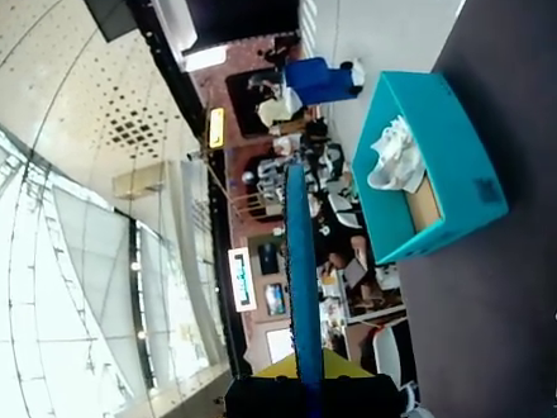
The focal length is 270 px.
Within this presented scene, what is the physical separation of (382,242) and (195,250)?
6.90 m

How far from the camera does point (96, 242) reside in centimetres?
476.0

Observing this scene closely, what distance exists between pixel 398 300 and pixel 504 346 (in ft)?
7.84

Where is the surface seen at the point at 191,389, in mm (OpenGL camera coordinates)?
(-2313, -4265, -5213)

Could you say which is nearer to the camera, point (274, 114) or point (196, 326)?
point (274, 114)

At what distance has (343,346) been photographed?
8.121 ft

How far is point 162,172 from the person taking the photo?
6.37m

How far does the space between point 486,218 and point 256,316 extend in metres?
7.25

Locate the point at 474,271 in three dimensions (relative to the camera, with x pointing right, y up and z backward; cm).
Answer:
(38.7, -11.2, -41.5)

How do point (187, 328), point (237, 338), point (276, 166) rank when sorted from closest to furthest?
point (276, 166)
point (187, 328)
point (237, 338)

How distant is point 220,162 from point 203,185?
83.3 cm

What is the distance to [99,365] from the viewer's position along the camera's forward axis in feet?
11.82

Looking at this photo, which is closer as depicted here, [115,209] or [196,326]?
[115,209]

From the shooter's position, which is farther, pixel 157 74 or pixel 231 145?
pixel 231 145

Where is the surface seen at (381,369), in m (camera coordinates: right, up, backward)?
(0.534, -0.840, -1.147)

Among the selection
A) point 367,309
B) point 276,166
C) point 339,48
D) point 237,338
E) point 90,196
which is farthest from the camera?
point 237,338

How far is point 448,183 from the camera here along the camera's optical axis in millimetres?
323

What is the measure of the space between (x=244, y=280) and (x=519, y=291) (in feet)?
24.11

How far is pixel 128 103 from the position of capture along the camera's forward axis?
5.41 metres

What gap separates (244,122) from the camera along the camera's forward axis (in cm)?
691.7

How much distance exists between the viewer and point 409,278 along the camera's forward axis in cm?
74.9

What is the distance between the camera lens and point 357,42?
2.55 metres

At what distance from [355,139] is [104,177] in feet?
18.59
